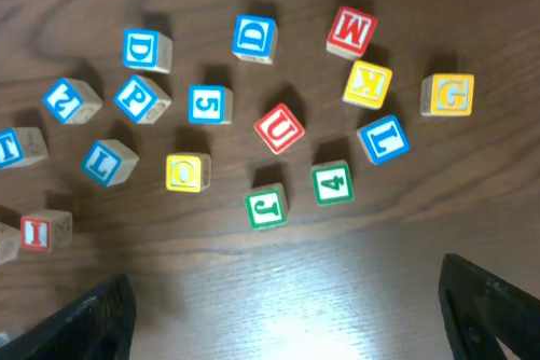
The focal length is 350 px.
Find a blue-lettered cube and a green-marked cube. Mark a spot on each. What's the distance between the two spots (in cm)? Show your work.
Blue-lettered cube: pixel (253, 47), depth ≈ 27.9 cm
Green-marked cube: pixel (333, 185), depth ≈ 28.2 cm
Difference across the image ≈ 12.7 cm
Depth difference = 28.2 - 27.9 = 0.3 cm
Total distance = sqrt(difference across the image^2 + depth difference^2) = sqrt(12.7^2 + 0.3^2) = 12.7 cm
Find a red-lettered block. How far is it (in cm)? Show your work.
Pixel: (280, 129)
Edges: (264, 140), (295, 116)
Apparent span = sqrt((295 - 264)^2 + (140 - 116)^2) = 39 px
Physical span ≈ 3.1 cm
Depth = focal length * physical span / apparent span = 350 * 3.1 / 39 = 27.8 cm
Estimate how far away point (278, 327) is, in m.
0.332
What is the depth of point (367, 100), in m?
0.272
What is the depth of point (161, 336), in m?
0.348
